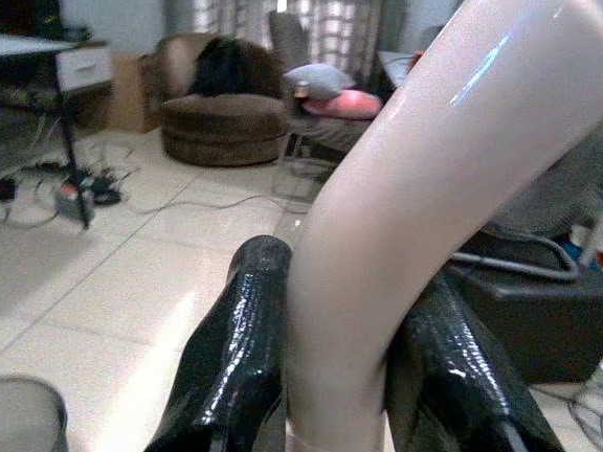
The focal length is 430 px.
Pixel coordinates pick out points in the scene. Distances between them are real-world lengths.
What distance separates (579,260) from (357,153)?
59.39 inches

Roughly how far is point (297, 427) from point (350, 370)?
1.9cm

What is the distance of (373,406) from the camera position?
0.253 feet

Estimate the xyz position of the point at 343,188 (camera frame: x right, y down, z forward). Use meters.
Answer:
(0.006, -0.006, 0.066)

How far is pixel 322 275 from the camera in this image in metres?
0.07

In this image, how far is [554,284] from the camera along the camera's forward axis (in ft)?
3.32

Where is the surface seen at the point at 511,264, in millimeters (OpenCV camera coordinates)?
(503, 92, 1031)

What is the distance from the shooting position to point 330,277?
0.07 metres

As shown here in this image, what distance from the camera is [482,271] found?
1023 mm

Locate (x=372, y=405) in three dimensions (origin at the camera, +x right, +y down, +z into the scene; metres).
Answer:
(0.013, 0.032, 0.077)

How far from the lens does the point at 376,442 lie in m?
0.09

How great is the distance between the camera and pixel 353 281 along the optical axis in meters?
0.07

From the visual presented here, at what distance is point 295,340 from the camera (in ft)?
0.24

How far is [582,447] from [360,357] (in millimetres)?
1189

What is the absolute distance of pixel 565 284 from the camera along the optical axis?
1019 mm

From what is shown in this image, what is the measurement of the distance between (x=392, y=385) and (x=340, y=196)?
3.2cm

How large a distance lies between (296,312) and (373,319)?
0.01 metres
